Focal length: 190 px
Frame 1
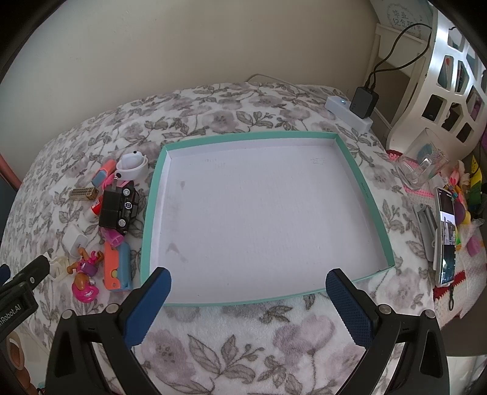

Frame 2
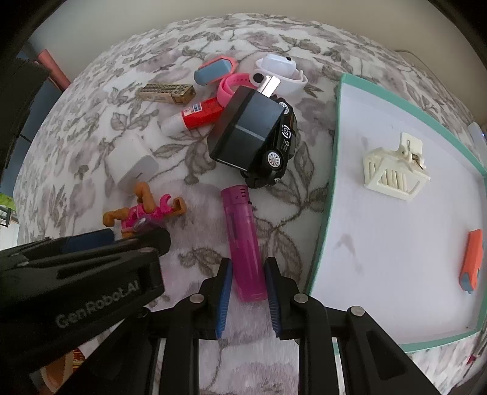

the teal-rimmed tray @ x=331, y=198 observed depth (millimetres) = 103
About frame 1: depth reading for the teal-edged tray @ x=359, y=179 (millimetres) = 238
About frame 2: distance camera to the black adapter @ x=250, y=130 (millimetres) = 105
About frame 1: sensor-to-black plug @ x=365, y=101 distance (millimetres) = 273
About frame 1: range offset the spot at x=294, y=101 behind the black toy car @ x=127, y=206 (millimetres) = 155
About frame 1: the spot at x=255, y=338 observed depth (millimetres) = 168
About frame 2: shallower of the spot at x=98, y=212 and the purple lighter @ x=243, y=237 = purple lighter @ x=243, y=237
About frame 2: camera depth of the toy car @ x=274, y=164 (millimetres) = 114
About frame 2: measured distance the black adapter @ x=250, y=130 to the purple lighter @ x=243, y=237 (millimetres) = 68
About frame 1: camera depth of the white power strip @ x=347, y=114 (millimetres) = 327
